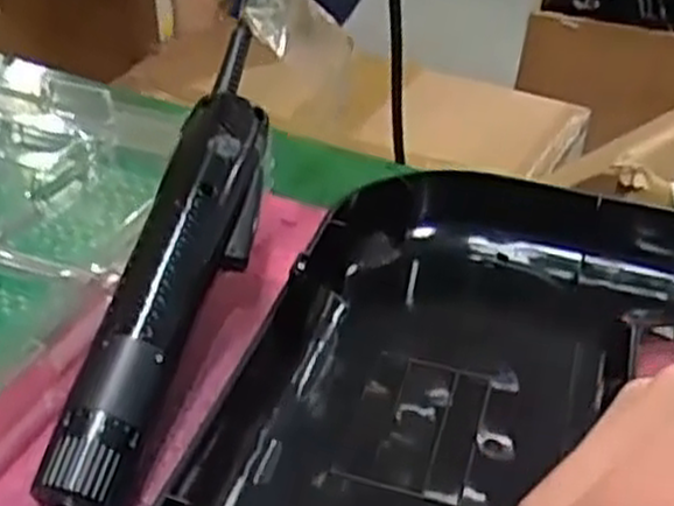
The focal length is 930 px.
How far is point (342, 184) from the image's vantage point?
563 mm

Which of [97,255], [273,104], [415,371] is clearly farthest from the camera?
[273,104]

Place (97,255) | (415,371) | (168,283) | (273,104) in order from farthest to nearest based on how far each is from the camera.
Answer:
(273,104)
(97,255)
(415,371)
(168,283)

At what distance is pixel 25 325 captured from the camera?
1.295 ft

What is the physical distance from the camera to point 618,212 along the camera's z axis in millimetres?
456

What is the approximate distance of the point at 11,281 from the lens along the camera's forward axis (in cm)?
42.0

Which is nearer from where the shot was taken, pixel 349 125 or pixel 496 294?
pixel 496 294

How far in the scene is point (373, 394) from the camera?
39.0 centimetres

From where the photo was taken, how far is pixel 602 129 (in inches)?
61.58

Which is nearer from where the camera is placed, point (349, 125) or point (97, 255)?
point (97, 255)

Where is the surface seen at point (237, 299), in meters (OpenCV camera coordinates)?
(-0.048, 0.022, 0.441)

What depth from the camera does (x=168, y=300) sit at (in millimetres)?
357

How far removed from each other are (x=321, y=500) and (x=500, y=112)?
0.954 metres

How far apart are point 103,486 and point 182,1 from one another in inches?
54.50

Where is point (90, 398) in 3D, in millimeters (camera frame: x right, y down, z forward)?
(-88, 52, 326)

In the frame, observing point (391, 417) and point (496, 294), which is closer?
point (391, 417)

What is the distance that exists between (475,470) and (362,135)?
787 mm

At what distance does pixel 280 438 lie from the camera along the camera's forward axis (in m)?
0.360

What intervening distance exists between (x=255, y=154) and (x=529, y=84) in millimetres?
1149

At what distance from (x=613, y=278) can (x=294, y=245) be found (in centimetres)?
15.9

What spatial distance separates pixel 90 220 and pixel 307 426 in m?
0.173

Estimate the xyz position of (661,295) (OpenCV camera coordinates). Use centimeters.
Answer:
(15.2, 2.0, 44.3)

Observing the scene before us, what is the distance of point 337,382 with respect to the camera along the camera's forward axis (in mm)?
392
